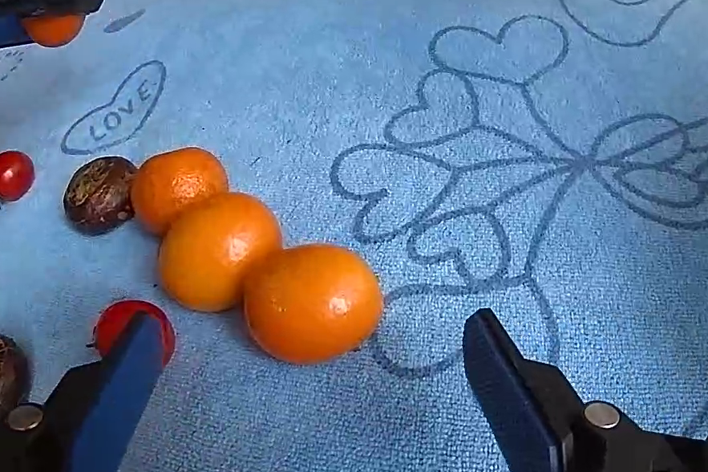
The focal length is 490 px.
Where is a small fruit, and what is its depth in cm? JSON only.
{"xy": [209, 248], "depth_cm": 15.5}
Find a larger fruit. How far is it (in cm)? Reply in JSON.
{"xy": [174, 180], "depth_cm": 18.0}
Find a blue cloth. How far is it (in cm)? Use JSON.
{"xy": [535, 136], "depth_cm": 19.1}
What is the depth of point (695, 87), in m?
0.186
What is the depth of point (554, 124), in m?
0.193
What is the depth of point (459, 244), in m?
0.168
